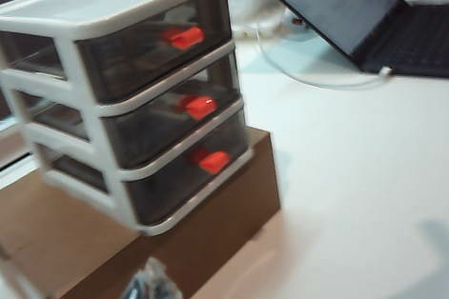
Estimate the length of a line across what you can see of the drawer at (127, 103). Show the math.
Physical size ≈ 19.4 cm
Endpoints: (24, 138), (235, 67)
Size in pixels = √((235 - 24)² + (138 - 67)²) = 223 px
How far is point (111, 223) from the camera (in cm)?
33.6
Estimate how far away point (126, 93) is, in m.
0.274
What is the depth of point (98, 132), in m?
0.283
